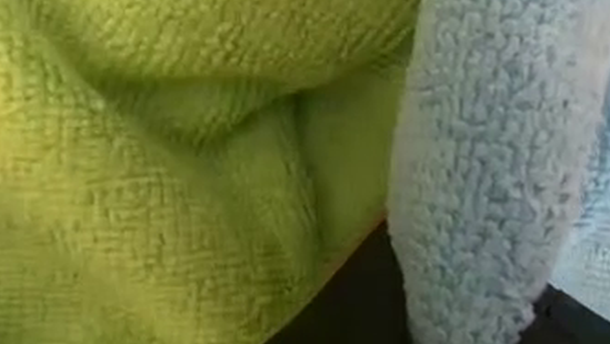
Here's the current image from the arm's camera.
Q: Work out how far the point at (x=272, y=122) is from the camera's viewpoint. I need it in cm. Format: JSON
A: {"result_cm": 11.3}
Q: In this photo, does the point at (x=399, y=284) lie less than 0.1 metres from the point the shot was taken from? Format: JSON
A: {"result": true}
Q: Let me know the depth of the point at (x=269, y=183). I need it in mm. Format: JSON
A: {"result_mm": 113}
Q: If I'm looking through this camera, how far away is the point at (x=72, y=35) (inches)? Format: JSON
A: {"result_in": 3.9}
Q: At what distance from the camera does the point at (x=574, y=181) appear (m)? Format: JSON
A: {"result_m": 0.073}
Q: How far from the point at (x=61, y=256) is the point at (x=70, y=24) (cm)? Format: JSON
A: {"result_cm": 3.7}
